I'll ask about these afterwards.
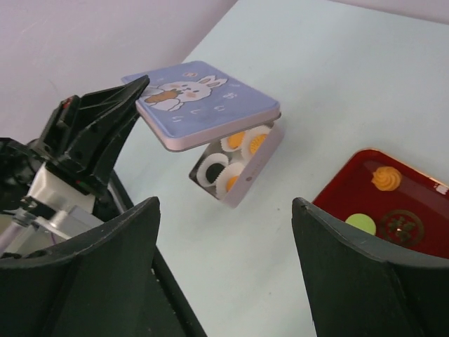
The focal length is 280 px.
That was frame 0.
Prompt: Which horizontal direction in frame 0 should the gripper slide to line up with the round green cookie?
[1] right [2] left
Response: [1] right

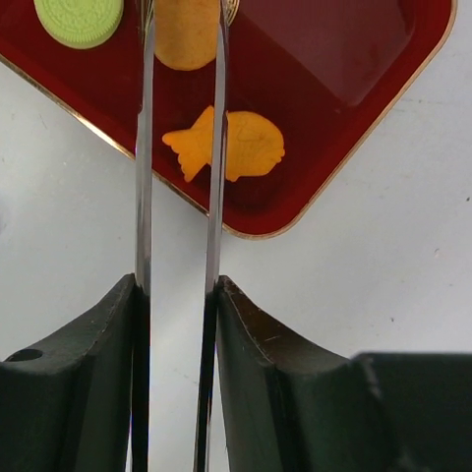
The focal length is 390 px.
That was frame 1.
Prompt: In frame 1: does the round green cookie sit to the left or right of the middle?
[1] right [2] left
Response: [2] left

